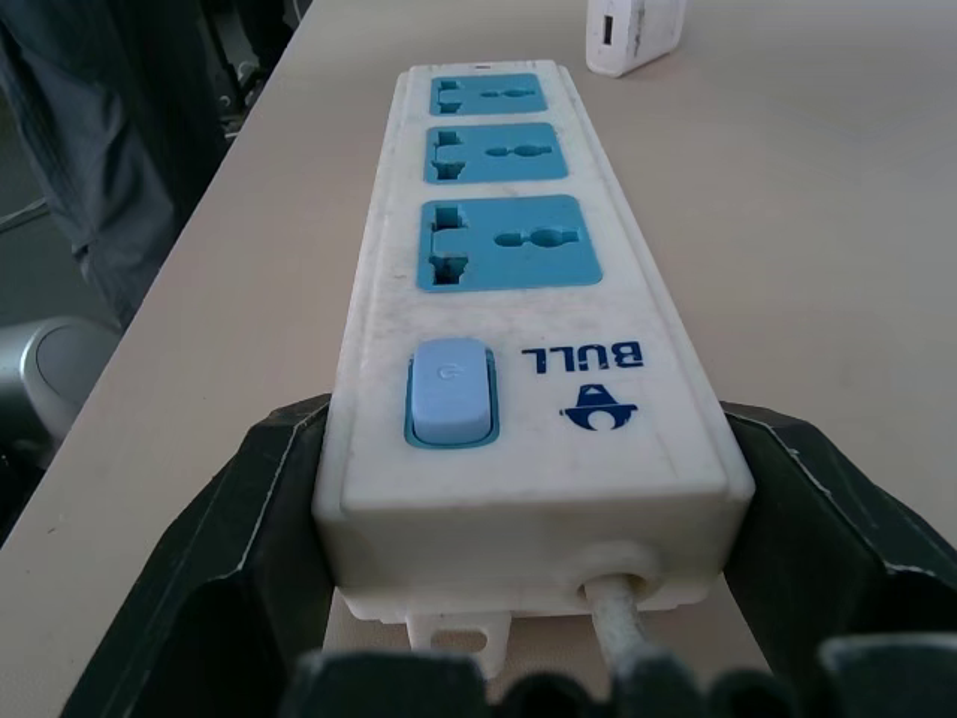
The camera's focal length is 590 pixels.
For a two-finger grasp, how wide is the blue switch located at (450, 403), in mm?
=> I'd put it at 11 mm.
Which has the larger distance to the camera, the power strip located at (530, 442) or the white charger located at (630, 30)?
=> The white charger is the farther one.
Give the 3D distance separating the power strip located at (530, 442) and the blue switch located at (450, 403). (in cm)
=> It comes to 1.2 cm.
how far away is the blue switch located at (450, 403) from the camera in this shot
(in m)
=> I'd estimate 0.079 m.
